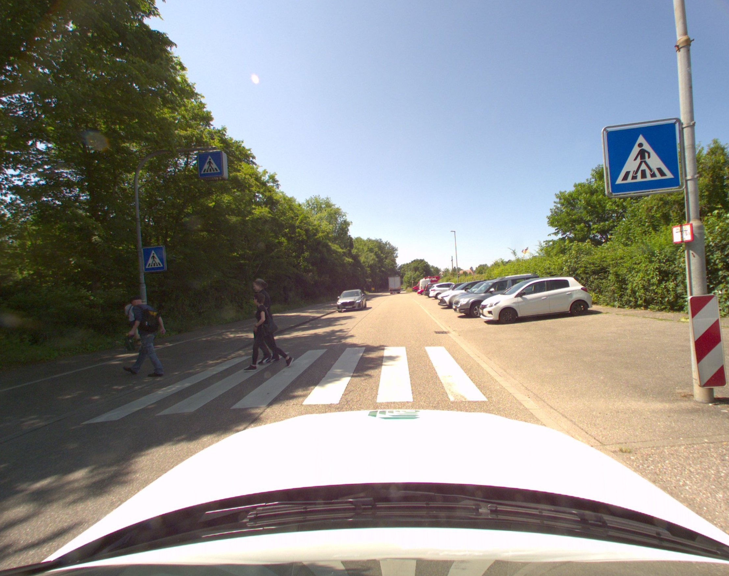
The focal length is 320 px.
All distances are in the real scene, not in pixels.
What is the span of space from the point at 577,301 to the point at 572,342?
4572mm

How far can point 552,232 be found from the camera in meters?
27.5

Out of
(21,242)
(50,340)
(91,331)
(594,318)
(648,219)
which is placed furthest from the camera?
(21,242)

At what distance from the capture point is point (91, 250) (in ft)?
38.6

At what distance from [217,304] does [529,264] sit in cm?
1953

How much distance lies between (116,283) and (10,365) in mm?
5444

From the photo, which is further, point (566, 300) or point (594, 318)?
point (566, 300)

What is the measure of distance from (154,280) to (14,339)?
5858 mm

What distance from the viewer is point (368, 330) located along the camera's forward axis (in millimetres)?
11470

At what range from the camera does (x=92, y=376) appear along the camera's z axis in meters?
7.35

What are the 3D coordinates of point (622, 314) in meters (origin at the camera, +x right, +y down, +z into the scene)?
(8.29, 0.84, 9.54)

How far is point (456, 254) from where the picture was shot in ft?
137

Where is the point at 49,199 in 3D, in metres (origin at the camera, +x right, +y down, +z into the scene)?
(-7.52, -2.08, 8.30)

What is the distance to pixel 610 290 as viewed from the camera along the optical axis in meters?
11.7

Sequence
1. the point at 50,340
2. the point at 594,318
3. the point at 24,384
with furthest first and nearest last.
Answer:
the point at 50,340, the point at 594,318, the point at 24,384

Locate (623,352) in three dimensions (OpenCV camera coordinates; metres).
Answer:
(4.87, 1.21, 5.57)

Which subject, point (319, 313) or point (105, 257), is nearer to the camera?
point (105, 257)

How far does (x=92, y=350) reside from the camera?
33.5 ft

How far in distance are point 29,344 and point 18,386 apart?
3.50m

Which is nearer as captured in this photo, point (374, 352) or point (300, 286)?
point (374, 352)

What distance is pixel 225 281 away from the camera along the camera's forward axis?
24.9m

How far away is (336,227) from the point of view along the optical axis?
6371cm

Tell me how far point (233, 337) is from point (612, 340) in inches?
456
